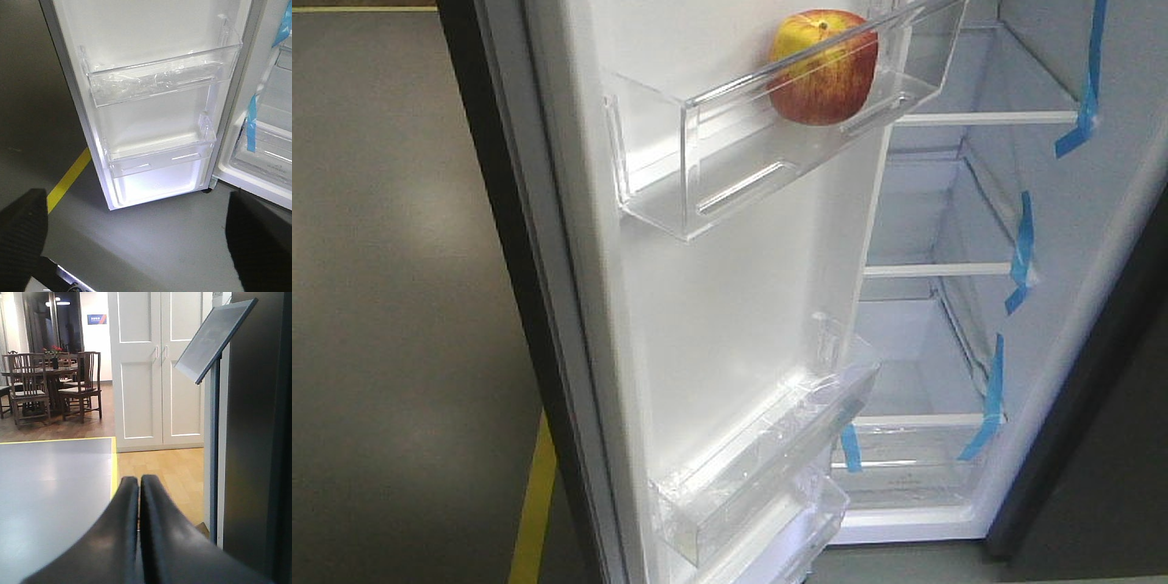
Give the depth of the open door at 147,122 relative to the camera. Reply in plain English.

The range from the camera to the open door at 147,122 is 75.1 cm.

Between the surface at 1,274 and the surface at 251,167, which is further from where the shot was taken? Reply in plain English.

Of the surface at 251,167 and the surface at 1,274, the one farther from the camera is the surface at 251,167.

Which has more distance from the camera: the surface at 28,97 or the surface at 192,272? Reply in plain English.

As for the surface at 192,272 and the surface at 28,97, the farther away is the surface at 28,97.

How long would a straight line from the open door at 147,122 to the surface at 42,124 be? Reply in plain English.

A straight line from the open door at 147,122 to the surface at 42,124 would be 83.9 cm long.

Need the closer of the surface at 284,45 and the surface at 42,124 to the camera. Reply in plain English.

The surface at 284,45 and the surface at 42,124 differ in depth, and the closer of them is the surface at 284,45.

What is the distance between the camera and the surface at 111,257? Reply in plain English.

The distance between the camera and the surface at 111,257 comes out to 106.9 cm.

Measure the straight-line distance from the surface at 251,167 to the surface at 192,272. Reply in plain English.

The distance from the surface at 251,167 to the surface at 192,272 is 41.6 cm.

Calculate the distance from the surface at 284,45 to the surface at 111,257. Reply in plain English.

The straight-line distance between the surface at 284,45 and the surface at 111,257 is 85.2 cm.

